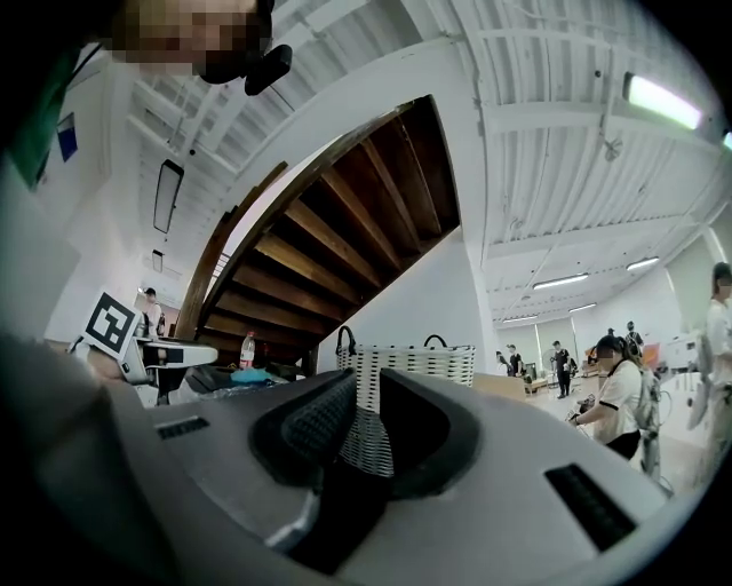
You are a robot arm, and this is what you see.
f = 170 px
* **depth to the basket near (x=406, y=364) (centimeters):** 30.4
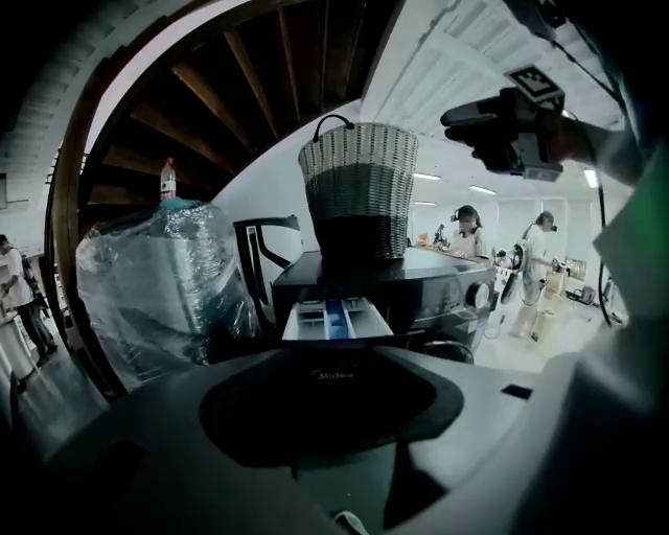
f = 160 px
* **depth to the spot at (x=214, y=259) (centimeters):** 46.1
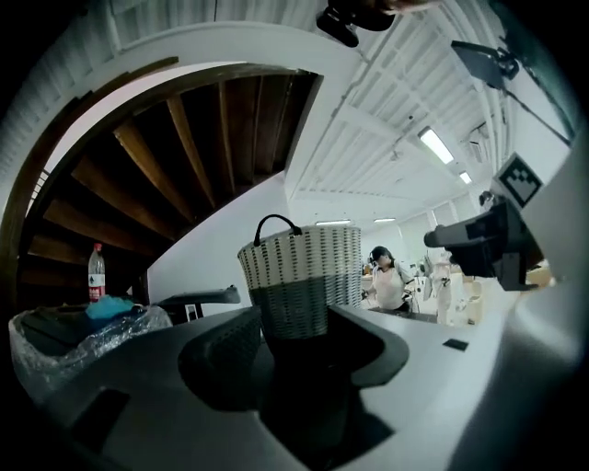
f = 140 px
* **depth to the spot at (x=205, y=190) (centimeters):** 110.3
